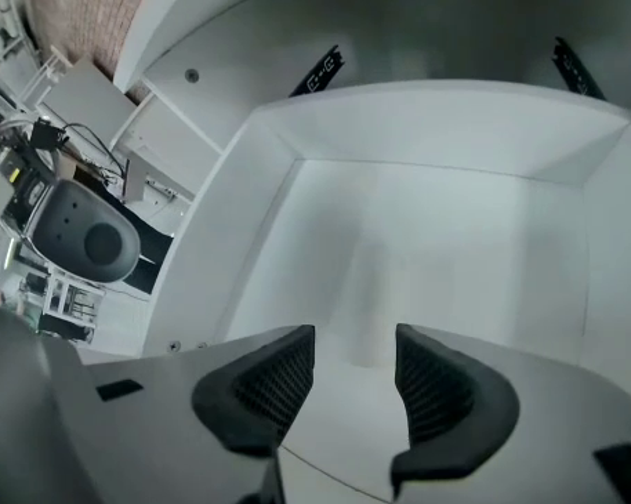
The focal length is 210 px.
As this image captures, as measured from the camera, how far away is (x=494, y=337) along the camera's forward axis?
4.67 inches

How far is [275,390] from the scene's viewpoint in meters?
0.083

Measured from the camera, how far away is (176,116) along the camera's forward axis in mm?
510

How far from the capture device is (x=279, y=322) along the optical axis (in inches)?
8.37

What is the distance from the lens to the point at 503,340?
11.6cm

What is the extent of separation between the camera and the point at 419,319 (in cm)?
14.9

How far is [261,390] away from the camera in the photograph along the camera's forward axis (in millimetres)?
75

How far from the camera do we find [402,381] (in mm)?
92
